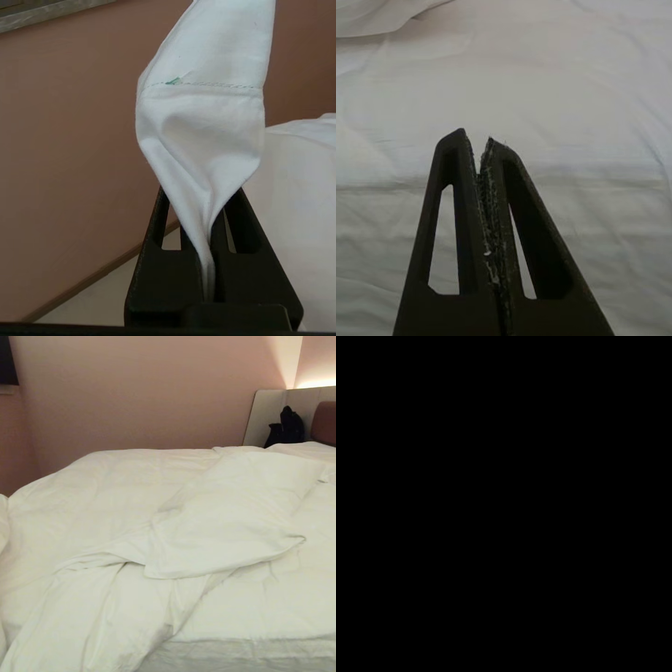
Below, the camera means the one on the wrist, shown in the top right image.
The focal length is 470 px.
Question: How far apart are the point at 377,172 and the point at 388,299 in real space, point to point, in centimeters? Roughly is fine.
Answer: 13 centimeters

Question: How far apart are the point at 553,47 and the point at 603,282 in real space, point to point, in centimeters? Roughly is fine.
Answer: 25 centimeters

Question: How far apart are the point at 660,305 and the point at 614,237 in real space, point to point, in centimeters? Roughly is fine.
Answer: 10 centimeters

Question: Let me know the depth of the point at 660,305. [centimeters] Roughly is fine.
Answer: 46 centimeters or so.

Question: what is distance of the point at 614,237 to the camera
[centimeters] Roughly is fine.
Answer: Looks like 41 centimeters.

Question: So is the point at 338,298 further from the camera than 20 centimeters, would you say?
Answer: yes

